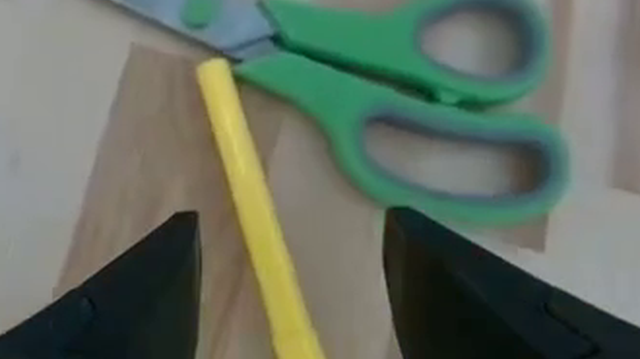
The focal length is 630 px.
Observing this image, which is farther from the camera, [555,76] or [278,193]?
[555,76]

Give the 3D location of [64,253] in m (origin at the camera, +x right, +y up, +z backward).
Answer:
(-0.065, -0.019, -0.156)

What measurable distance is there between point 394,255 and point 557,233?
4.57 inches

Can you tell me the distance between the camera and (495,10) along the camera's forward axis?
0.202 m

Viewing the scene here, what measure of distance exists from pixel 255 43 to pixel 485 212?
8.2 cm

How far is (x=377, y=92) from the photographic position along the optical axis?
7.05 inches

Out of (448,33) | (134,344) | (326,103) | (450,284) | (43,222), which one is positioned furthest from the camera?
(448,33)

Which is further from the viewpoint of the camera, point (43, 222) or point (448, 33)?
point (448, 33)

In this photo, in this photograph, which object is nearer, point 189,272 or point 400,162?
point 189,272

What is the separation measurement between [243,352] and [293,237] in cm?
3.3

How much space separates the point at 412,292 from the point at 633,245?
14.1 centimetres

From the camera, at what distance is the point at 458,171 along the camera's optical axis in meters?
0.194

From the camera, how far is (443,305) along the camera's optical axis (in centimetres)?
8.7

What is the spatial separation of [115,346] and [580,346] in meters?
0.046

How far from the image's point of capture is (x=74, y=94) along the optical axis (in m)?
0.161

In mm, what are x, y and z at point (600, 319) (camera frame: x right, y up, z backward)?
(30, -15, -73)

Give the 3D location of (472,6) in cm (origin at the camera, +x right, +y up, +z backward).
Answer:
(4.7, 5.4, -19.9)

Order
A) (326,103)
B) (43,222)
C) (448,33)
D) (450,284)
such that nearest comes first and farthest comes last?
1. (450,284)
2. (43,222)
3. (326,103)
4. (448,33)

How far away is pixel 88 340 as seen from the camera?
0.201ft

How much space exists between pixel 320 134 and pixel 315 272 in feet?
0.127

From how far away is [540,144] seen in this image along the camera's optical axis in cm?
19.5

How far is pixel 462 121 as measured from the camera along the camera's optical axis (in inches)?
7.34

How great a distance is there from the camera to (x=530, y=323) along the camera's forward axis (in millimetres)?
71
